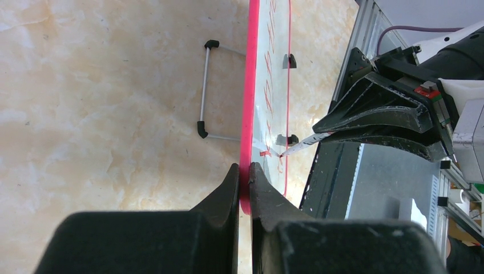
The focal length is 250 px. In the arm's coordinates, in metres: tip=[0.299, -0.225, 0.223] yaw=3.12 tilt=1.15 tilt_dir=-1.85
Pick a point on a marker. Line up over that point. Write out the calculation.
Marker: pixel (317, 137)
Going straight down, the gripper lands at: (166, 179)
Gap right in the picture: about 0.134 m
Gap up in the picture: about 0.048 m
Picture right, in the arm's axes = (cos(yaw), sin(yaw)) = (cos(3.12), sin(3.12)) = (-1.000, 0.022)
Picture up, in the arm's axes = (-sin(yaw), cos(yaw)) = (-0.022, -1.000)
Move = gap right * picture right + gap up * picture up = 0.134 * (-1.000, 0.022) + 0.048 * (-0.022, -1.000) = (-0.135, -0.045) m
Goal = tip + move = (0.299, -0.225) + (-0.135, -0.045) = (0.164, -0.270) m
Distance to move = sqrt((-0.135)^2 + (-0.045)^2) = 0.142 m
Already lined up (within 0.02 m)? 0.142 >= 0.02, so no
